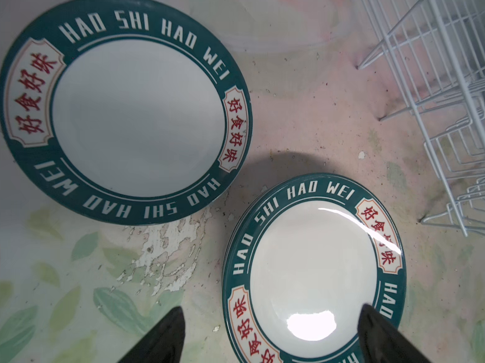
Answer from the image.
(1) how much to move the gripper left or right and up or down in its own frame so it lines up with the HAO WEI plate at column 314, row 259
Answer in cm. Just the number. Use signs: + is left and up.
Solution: -5.1, -7.7
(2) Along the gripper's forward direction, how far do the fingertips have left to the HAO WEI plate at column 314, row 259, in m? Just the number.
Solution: 0.116
